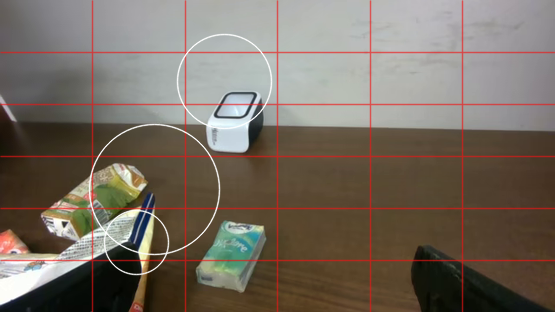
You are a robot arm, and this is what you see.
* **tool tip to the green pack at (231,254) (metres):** 0.209
